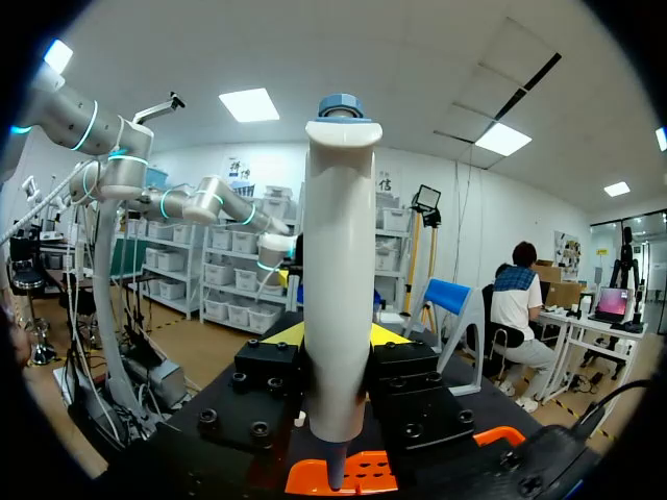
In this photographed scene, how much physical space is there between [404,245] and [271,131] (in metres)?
2.31

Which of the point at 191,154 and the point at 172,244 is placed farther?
the point at 191,154

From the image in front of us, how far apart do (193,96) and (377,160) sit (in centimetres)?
256.9

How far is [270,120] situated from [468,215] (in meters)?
2.98

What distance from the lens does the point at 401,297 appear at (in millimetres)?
2459

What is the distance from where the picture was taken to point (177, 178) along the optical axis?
2.96m

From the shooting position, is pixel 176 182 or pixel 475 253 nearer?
pixel 475 253

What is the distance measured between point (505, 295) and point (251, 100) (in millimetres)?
2924

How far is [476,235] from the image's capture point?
2.71 metres

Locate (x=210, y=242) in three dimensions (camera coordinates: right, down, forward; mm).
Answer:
(-1617, -28, 2447)

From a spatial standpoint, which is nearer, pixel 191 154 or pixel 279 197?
pixel 279 197

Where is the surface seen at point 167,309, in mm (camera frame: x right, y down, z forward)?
(-2409, 924, 2310)

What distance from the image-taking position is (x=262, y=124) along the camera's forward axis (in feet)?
8.16

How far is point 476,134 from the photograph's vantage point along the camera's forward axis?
2018 millimetres

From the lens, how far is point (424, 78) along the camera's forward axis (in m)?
1.42

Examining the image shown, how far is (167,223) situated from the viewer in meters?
2.64

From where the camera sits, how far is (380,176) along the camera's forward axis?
281.9 centimetres
